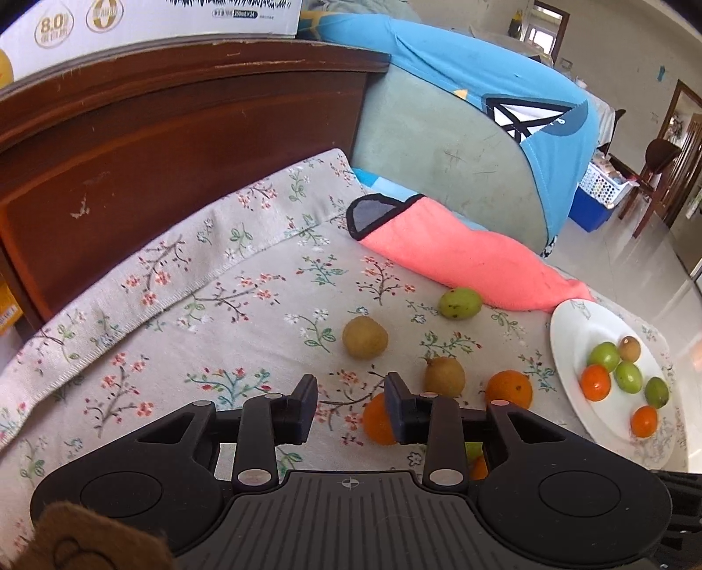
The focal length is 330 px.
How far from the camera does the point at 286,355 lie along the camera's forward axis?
208mm

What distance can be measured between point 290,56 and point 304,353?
0.815ft

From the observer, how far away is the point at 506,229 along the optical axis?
409 mm

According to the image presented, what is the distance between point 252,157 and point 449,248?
0.206m

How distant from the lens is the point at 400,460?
17.3 cm

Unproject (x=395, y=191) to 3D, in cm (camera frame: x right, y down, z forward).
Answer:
(5.8, -15.0, 42.1)

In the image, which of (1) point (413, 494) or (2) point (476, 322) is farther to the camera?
(2) point (476, 322)

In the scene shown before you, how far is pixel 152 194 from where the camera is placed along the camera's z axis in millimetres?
207

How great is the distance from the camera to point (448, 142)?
385mm

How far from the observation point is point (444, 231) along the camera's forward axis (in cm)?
30.7

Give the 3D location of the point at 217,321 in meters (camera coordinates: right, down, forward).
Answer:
(-0.095, 0.012, 0.217)

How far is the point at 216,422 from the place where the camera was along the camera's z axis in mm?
89

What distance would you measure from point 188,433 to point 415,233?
0.864ft

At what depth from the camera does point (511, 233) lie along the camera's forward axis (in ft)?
1.337

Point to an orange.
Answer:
(378, 420)

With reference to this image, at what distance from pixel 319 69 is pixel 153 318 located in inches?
10.81
